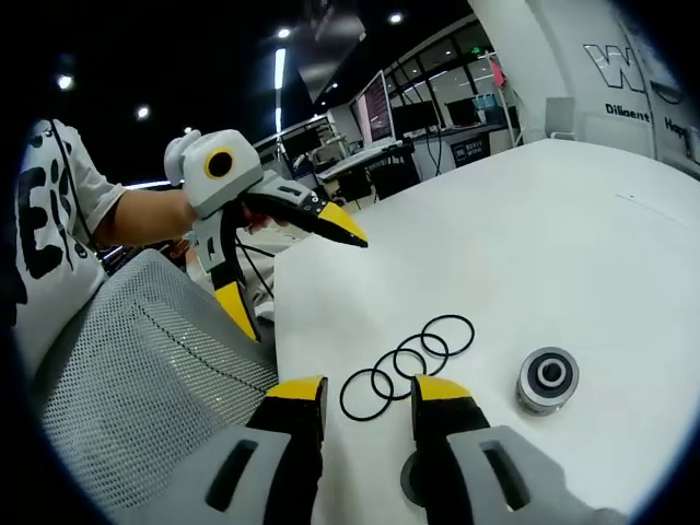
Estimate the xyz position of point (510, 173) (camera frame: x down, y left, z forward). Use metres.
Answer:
(-0.220, -0.344, 0.421)

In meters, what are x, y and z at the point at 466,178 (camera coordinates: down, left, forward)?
(-0.212, -0.250, 0.480)

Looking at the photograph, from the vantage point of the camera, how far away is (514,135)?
171.9 cm

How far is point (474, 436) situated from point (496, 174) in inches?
21.77

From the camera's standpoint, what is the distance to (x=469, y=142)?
1.721 m

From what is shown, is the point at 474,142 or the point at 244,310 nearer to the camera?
the point at 244,310

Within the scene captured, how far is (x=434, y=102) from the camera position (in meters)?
3.201

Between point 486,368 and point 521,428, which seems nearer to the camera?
point 521,428

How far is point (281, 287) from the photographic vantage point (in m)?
0.361

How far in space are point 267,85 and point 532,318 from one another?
438.6 cm

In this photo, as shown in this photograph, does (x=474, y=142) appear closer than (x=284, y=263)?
No

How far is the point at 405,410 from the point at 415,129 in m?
2.703

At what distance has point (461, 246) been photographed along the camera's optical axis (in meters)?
0.265

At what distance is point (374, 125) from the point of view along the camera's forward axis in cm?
68.7

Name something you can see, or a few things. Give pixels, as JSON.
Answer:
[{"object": "rings", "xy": [405, 362]}, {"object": "wheel", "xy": [547, 377]}, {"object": "grey mesh chair", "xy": [165, 373]}]

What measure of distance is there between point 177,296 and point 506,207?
0.453 m

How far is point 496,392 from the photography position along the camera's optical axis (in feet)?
0.377

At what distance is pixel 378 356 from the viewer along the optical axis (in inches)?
7.15
